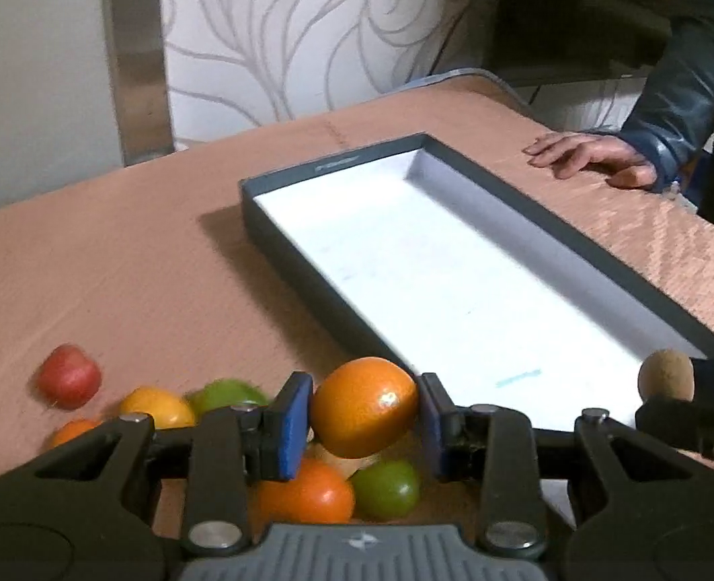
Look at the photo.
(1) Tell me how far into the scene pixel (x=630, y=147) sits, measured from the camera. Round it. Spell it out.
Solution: Forty-seven centimetres.
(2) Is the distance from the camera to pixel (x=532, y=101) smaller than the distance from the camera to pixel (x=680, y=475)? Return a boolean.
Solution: False
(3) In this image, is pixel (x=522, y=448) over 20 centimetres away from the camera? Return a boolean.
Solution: False
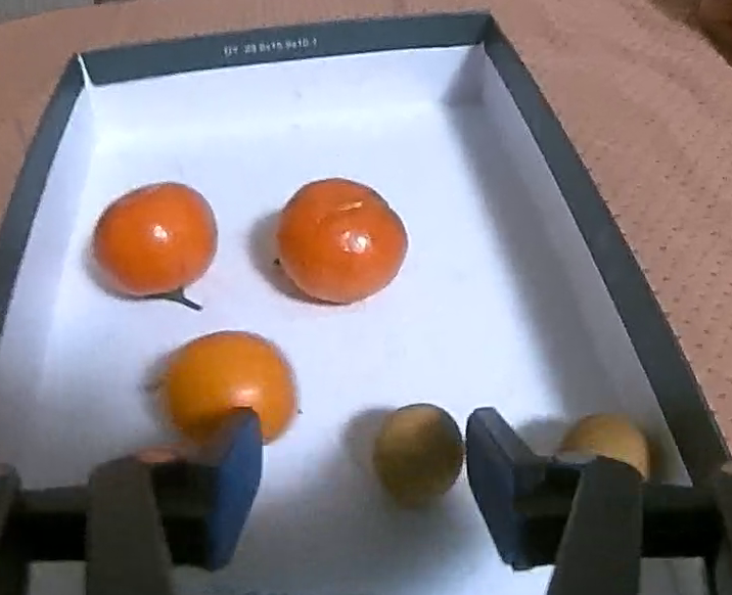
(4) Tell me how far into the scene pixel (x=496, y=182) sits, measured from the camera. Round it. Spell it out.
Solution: Twenty-eight centimetres.
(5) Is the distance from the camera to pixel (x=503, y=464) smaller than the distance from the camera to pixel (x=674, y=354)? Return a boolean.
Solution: True
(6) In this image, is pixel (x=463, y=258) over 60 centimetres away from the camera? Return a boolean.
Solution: False
